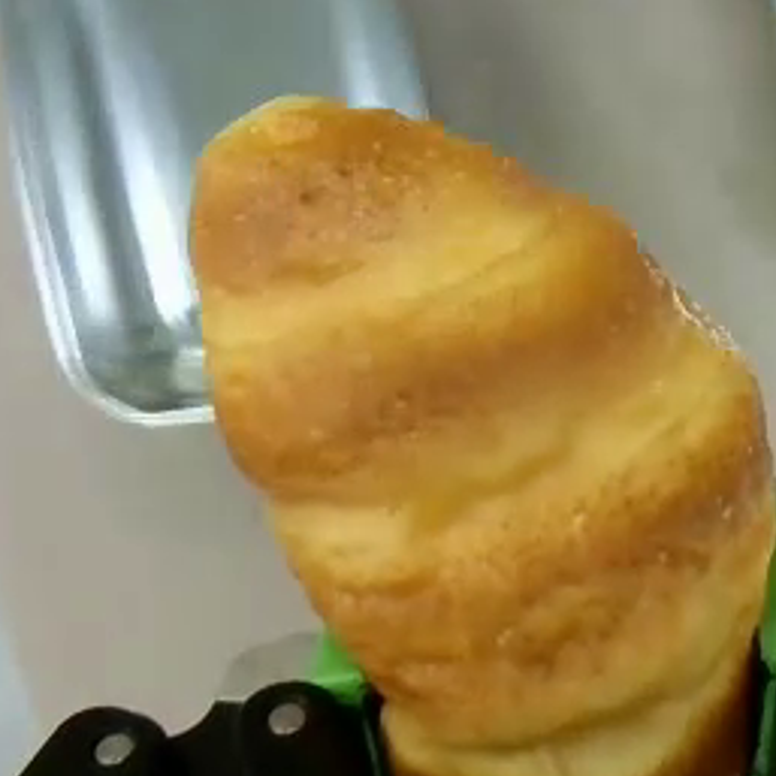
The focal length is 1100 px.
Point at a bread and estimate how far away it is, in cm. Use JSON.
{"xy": [502, 442], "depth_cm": 10.2}
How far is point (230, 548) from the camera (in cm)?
39.5
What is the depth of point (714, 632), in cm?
10.8
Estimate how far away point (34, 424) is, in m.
0.399
